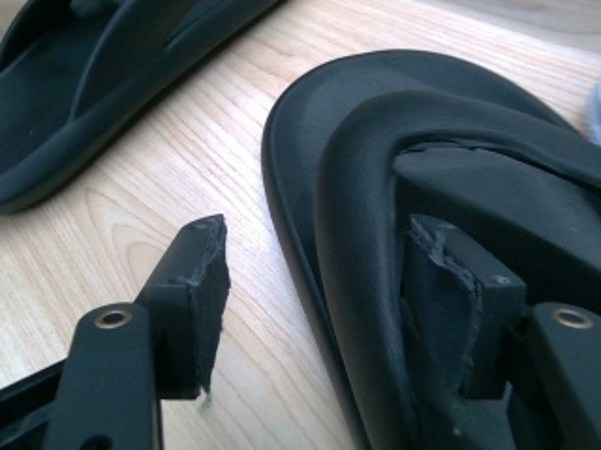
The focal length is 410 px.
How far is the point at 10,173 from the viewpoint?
0.598 ft

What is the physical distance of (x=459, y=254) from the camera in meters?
0.081

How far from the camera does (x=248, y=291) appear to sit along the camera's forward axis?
6.28 inches

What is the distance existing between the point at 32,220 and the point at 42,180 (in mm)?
25

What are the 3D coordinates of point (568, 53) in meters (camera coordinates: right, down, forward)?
(0.122, -0.079, 0.190)

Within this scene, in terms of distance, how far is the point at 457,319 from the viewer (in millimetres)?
77

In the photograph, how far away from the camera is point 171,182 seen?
0.194 metres

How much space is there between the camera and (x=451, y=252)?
8.2cm

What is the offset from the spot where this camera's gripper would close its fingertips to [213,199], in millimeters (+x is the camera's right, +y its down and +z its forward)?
(-44, -18, 72)

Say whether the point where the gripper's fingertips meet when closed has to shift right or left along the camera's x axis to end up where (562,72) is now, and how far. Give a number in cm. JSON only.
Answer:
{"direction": "right", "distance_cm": 11.3}

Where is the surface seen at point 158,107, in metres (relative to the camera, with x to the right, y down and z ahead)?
(-0.079, -0.065, 0.222)

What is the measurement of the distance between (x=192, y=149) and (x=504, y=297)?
6.55 inches

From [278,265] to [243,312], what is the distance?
0.075 feet

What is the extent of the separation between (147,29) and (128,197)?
0.269 feet

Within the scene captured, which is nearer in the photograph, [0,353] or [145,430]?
[145,430]

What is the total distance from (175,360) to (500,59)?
0.199 meters

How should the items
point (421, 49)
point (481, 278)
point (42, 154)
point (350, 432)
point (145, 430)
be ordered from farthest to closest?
point (421, 49), point (42, 154), point (350, 432), point (481, 278), point (145, 430)

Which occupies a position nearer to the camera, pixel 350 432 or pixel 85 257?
pixel 350 432

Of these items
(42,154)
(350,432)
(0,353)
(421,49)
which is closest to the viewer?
(350,432)

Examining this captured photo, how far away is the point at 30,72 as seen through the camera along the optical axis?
217 millimetres

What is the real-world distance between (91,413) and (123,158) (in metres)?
0.182

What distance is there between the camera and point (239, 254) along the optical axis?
0.552 ft

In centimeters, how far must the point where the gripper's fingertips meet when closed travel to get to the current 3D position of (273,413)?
6.3

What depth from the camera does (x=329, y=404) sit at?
0.442 ft

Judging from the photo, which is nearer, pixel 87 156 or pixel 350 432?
pixel 350 432

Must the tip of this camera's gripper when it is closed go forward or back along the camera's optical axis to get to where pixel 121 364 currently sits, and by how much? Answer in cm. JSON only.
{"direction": "back", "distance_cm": 5.6}

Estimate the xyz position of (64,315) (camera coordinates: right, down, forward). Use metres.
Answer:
(-0.100, 0.039, 0.168)
